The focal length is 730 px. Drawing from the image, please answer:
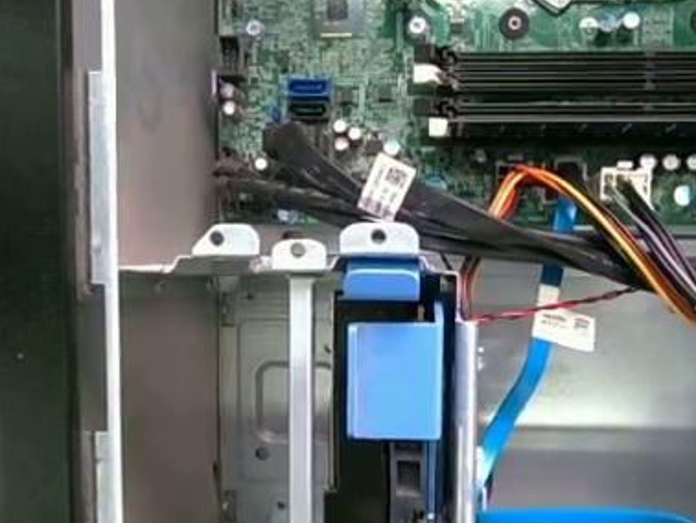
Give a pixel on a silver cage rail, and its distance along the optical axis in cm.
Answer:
[301,439], 16.5 cm

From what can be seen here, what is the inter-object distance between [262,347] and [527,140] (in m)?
0.14

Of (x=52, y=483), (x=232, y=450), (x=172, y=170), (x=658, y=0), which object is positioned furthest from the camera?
(x=232, y=450)

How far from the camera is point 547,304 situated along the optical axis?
253mm

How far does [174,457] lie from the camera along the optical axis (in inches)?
10.09

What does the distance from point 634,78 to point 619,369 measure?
0.12m

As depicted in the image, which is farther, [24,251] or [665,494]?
[665,494]

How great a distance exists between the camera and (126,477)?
0.21 meters

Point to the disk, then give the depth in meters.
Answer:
[394, 380], 0.159 meters

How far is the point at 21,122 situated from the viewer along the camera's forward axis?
0.502 ft

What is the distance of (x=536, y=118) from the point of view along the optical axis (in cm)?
26.7

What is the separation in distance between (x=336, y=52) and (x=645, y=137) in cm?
12.7

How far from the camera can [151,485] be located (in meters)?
0.23

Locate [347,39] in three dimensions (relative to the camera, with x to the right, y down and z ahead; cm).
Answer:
(0.0, -8.9, 30.5)

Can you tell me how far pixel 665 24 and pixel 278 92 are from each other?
15.6cm

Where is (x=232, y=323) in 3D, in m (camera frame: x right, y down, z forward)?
(-0.050, 0.028, 0.322)

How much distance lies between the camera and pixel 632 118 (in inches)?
10.30

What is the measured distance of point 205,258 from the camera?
168 mm

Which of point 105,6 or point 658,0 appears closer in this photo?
point 105,6
